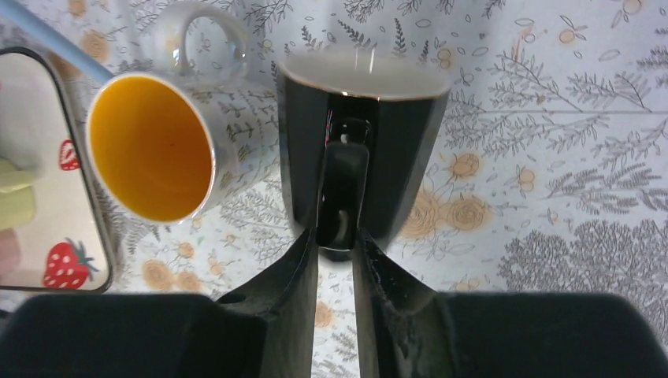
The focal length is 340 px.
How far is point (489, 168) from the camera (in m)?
0.259
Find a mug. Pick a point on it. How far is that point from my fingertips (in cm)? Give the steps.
Where the fingertips would meet: at (335, 234), depth ≈ 14.9 cm
Mug: at (182, 135), depth ≈ 25.3 cm
Forward = object depth - fingertip depth = 25.3 - 14.9 = 10.4 cm
Right of the fingertips ≈ -11.4 cm
Down from the fingertips ≈ -6.1 cm
Straight-line distance = sqrt(forward^2 + right^2 + down^2) = sqrt(10.4^2 + (-11.4)^2 + (-6.1)^2) = 16.6 cm
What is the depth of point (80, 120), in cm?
34.4
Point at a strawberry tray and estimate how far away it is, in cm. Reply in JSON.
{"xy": [63, 238], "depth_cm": 39.3}
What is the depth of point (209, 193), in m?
0.188
